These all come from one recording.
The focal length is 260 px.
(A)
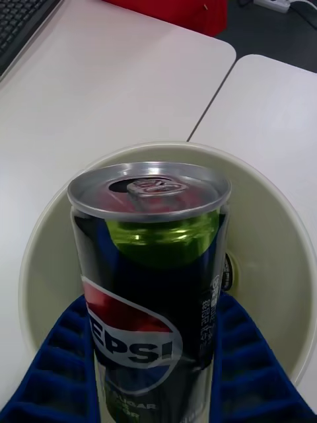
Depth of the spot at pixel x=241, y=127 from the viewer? About 471 mm
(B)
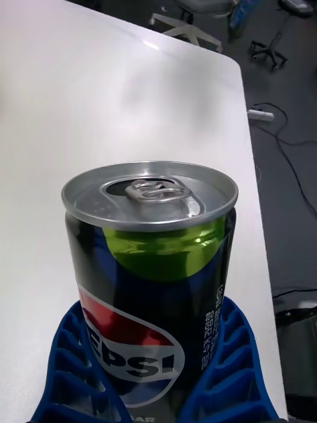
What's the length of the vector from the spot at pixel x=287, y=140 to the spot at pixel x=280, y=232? About 913 mm
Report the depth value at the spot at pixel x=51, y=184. About 333 mm
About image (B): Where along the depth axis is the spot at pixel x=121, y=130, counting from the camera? About 420 mm
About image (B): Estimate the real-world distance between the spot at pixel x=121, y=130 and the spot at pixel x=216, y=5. About 2141 mm
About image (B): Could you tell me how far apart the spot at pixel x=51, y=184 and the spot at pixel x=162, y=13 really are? About 2761 mm
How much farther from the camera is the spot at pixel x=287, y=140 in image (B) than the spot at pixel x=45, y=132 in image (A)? 1578 mm
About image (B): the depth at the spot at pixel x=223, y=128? About 497 mm
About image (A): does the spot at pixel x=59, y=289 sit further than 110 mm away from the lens Yes
